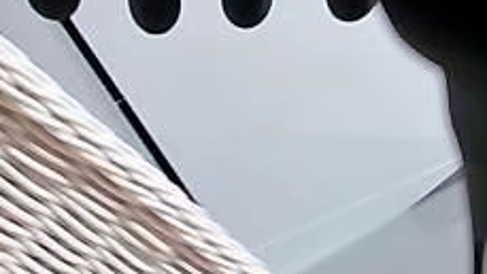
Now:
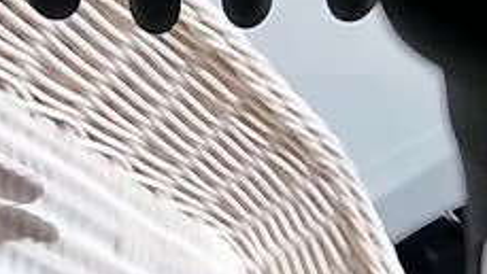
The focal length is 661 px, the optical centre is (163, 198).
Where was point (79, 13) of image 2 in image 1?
[3, 175]
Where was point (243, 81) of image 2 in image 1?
[176, 233]
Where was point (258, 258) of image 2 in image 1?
out of view
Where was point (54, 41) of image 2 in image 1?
out of view
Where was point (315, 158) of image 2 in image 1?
out of view
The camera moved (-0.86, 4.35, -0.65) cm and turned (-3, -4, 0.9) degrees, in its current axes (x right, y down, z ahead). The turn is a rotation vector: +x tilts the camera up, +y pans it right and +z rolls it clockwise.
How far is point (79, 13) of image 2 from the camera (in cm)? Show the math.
Same point in image 1: (3, 175)
Lens distortion: small
Corrected for the turn = (3, 175) rotated by (3, 4, -0.9) degrees = (50, 143)
Parallax in y = 143 - 13 = 130 px
Pixels from centre = 143 - 198 = -55 px
Depth = (focal length * move down - pixels from centre * move ahead) / parallax = (661 * 4.35 - (-55) * (-0.65)) / 130 = (2875.35 - 35.75) / 130 = 2839.6 / 130 = 21.8 cm
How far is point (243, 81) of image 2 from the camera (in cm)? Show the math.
Same point in image 1: (176, 233)
Lens distortion: small
Corrected for the turn = (176, 233) rotated by (3, 4, -0.9) degrees = (223, 198)
Parallax in y = 198 - 81 = 117 px
Pixels from centre = 198 - 198 = 0 px
Depth = (focal length * move down - pixels from centre * move ahead) / parallax = (661 * 4.35 - 0 * (-0.65)) / 117 = (2875.35 - 0) / 117 = 2875.35 / 117 = 24.6 cm
